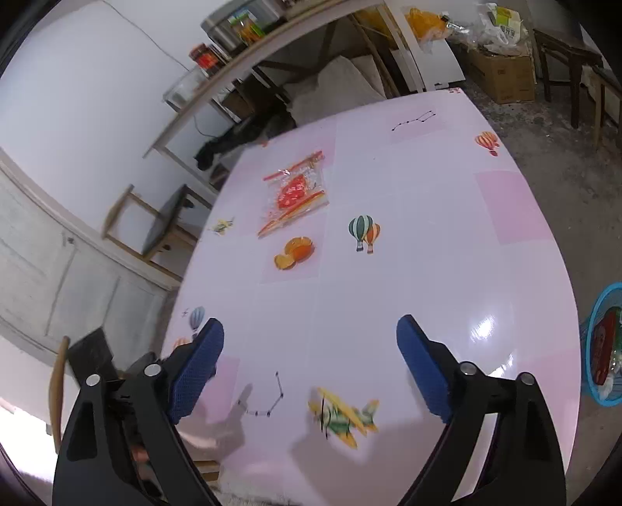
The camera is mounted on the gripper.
Of the pair pixel (236, 412) and pixel (163, 335), the one farther out is pixel (163, 335).
Measured in 3D, the distance from pixel (163, 335) to pixel (182, 308) is 1312 mm.
The estimated distance from pixel (260, 82) to pixel (338, 105) is 934 mm.
